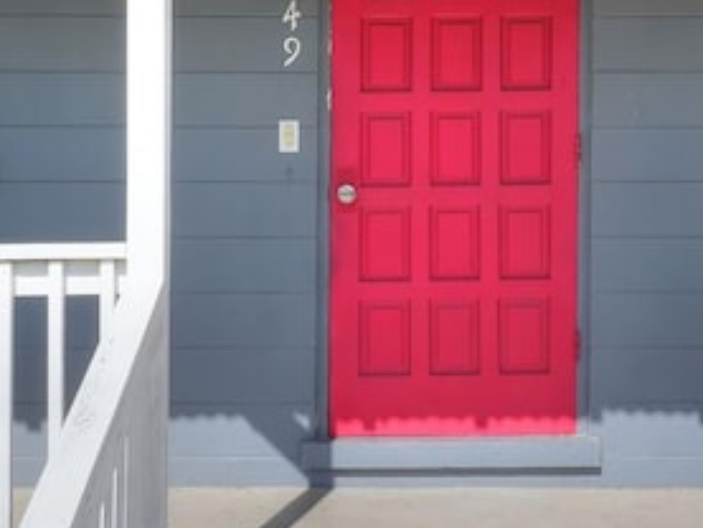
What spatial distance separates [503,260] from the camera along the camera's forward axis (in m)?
4.34

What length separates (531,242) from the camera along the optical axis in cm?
434

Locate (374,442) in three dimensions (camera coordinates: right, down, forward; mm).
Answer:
(86, 635, 4366)

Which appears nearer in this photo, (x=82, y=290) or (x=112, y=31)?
(x=82, y=290)

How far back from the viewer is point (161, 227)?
3.07m

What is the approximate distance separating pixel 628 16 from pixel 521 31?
38 centimetres

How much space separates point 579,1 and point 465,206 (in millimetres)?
847

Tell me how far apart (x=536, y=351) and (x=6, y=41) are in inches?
86.6

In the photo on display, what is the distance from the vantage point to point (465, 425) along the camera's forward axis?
14.4 ft

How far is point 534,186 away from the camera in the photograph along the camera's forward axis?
4.31m

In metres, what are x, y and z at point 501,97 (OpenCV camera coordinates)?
(0.54, -0.60, 4.28)

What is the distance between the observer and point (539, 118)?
4.28m

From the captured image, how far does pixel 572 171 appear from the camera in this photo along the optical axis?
4296 millimetres

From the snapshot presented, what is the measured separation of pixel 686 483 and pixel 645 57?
154cm

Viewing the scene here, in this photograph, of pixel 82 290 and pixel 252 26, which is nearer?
pixel 82 290

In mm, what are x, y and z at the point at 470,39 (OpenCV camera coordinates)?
(430, -810, 4268)

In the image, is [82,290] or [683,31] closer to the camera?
[82,290]

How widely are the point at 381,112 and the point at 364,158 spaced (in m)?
0.18

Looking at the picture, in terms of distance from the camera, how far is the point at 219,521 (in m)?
4.07

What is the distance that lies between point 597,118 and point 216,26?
1.40m

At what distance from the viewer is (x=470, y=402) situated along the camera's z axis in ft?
14.4
